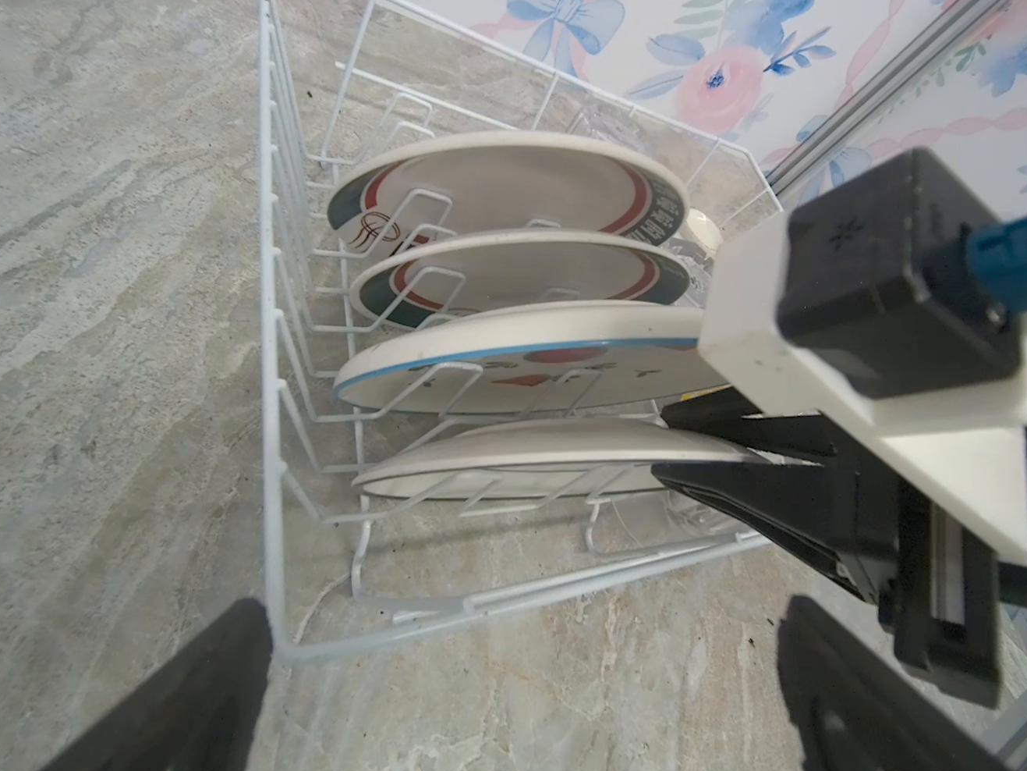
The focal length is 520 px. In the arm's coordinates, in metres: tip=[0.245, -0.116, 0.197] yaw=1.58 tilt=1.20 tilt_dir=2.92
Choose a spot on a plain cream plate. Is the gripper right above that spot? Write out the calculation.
Plain cream plate: at (519, 462)
Going straight down, the gripper lands at: (299, 712)
Offset right in the picture ~ 0.031 m
Offset up in the picture ~ 0.058 m
Picture right, in the arm's axes = (cos(yaw), sin(yaw)) = (cos(1.58), sin(1.58)) = (-0.009, 1.000)
Picture up, in the arm's axes = (-sin(yaw), cos(yaw)) = (-1.000, -0.009)
Move = offset right * picture right + offset up * picture up = 0.031 * (-0.009, 1.000) + 0.058 * (-1.000, -0.009) = (-0.058, 0.030) m
Goal = tip + move = (0.245, -0.116) + (-0.058, 0.030) = (0.187, -0.086) m
Distance to move = sqrt((-0.058)**2 + 0.030**2) = 0.065 m
Lined up (within 0.02 m)? 0.065 >= 0.02, so no
